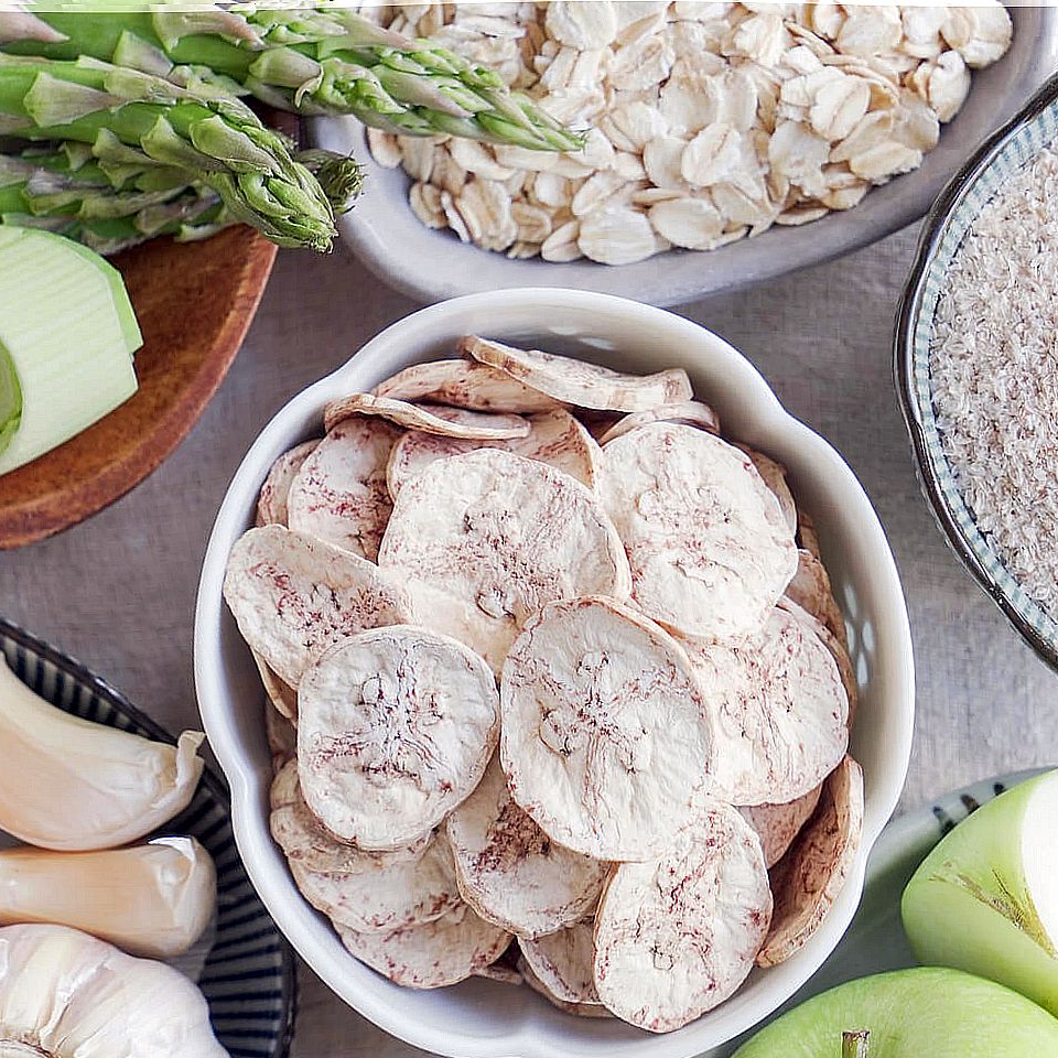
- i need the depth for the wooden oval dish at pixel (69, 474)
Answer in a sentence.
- The z-distance from the camera to the wooden oval dish at pixel (69, 474) is 297 mm.
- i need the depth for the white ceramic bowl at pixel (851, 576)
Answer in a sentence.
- The z-distance from the camera to the white ceramic bowl at pixel (851, 576) is 278 mm.
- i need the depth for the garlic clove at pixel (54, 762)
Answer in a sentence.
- The z-distance from the camera to the garlic clove at pixel (54, 762) is 299 mm.
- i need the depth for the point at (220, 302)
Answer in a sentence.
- The z-distance from the camera to the point at (220, 302) is 299 mm.
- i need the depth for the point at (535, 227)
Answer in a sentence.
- The z-distance from the camera to the point at (535, 227) is 305 mm.
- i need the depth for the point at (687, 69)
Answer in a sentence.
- The z-distance from the camera to the point at (687, 69) is 300 mm.
